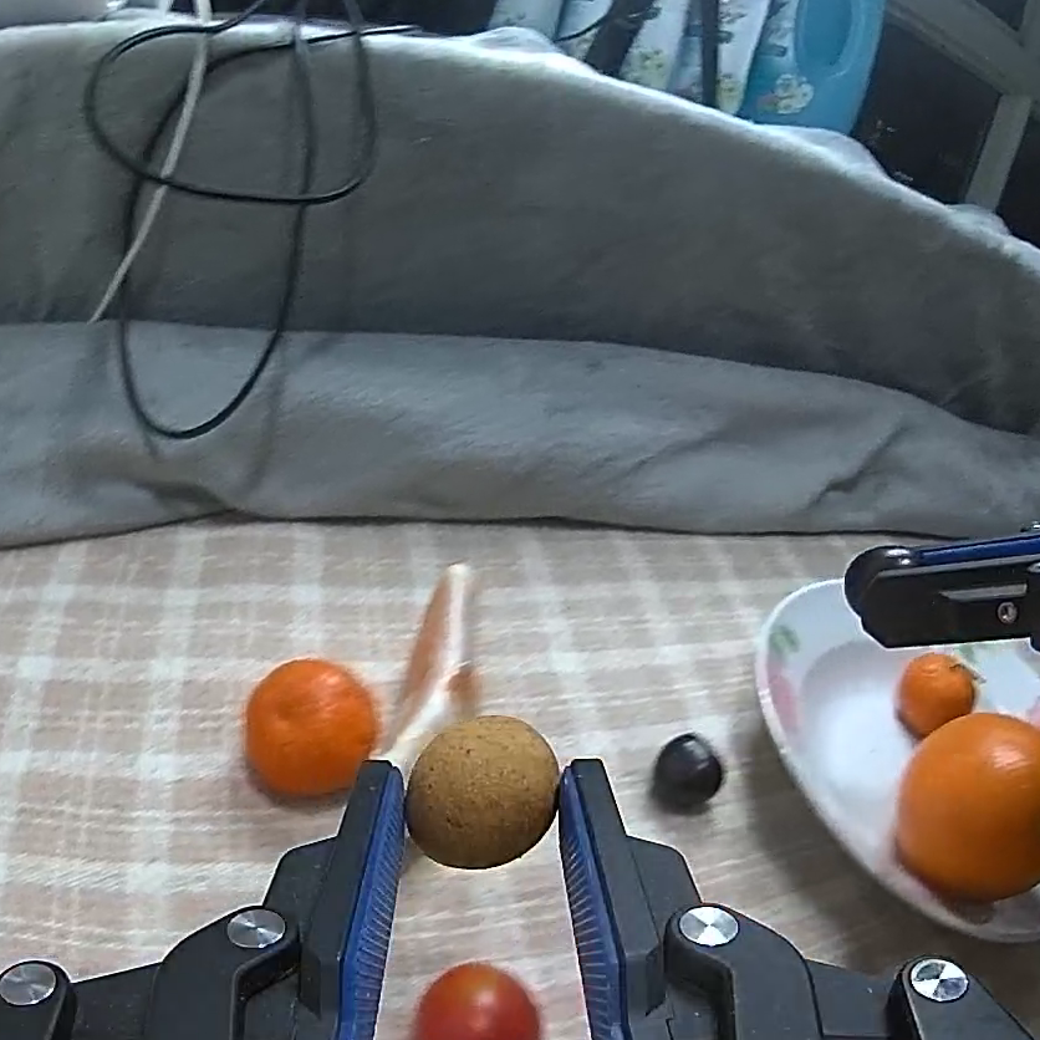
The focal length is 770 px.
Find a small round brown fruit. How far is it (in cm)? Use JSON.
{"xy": [485, 778], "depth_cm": 11.8}
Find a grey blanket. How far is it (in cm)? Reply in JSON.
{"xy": [590, 300], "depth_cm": 34.6}
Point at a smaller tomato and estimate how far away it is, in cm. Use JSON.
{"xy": [479, 1019], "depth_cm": 15.4}
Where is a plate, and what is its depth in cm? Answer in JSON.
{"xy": [824, 677], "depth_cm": 28.9}
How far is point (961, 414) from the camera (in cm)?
45.6
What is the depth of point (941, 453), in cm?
41.7
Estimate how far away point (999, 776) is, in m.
0.192
